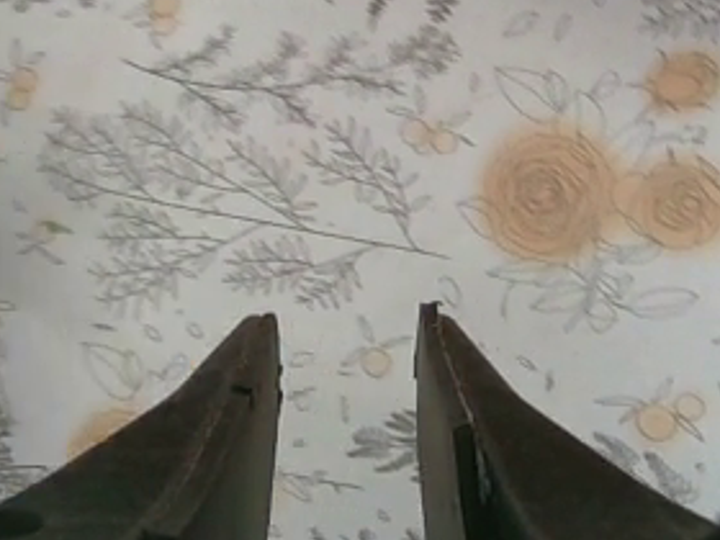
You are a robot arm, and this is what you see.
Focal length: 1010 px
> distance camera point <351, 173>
340 mm
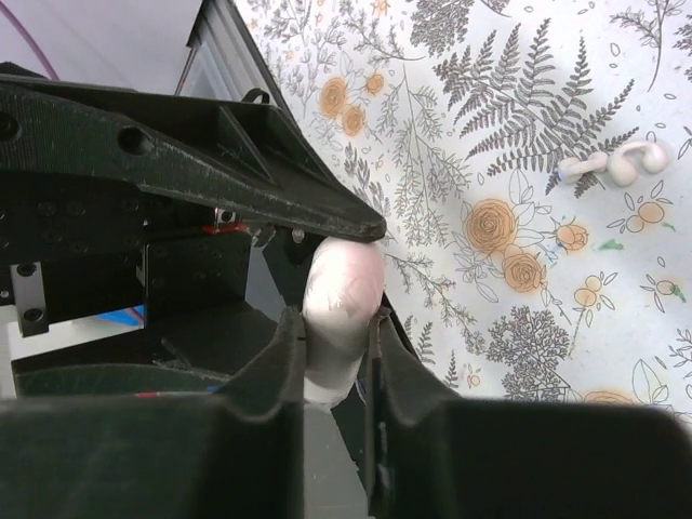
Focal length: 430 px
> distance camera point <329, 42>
427 mm
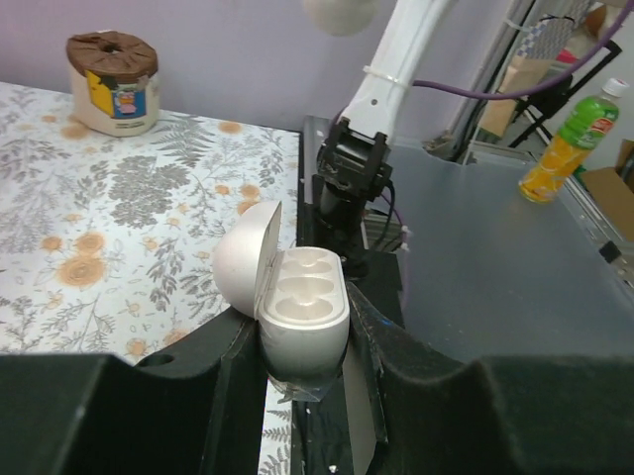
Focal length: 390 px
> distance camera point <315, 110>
740 mm
